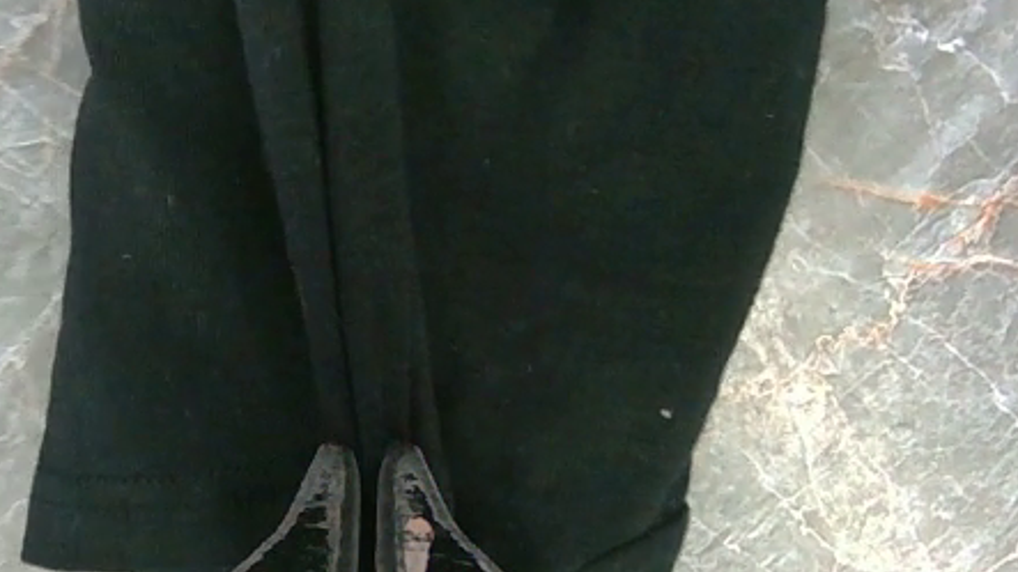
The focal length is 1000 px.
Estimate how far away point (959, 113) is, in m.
0.165
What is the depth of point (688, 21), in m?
0.155
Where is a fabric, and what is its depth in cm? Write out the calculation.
Position in the image: (453, 3)
Edges: (75, 138), (778, 223)
Apparent size = √((778 - 75)² + (223 - 138)²) = 708 px
True size ≈ 11.6 cm
Distance = focal length · true size / apparent size = 1000 · 11.6 / 708 = 16.4 cm
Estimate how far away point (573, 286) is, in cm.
16.2
